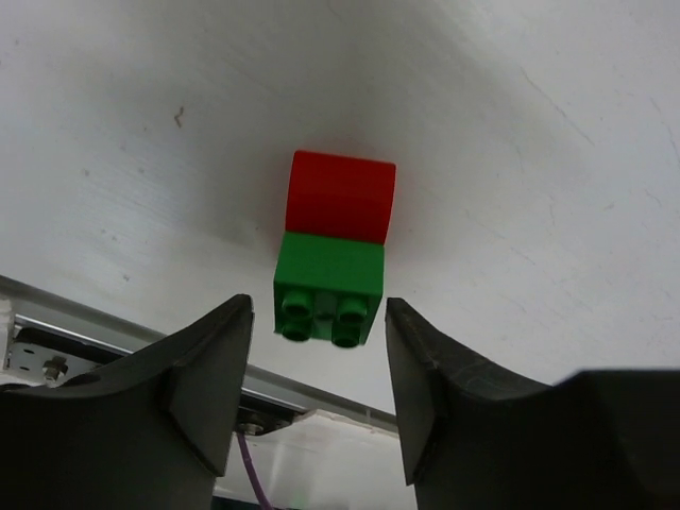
Prompt: Report the depth value at the spot at pixel (125,493). (in centimeters) Just the number.
Response: 6.9

Prompt: Find the red lego. Give the pixel, then the depth in centimeters.
Response: (340,196), 12.2cm

Prompt: Distance of the green lego from the lens? (in centimeters) Just the number.
Response: 11.9

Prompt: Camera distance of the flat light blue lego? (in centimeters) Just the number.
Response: no flat light blue lego in view

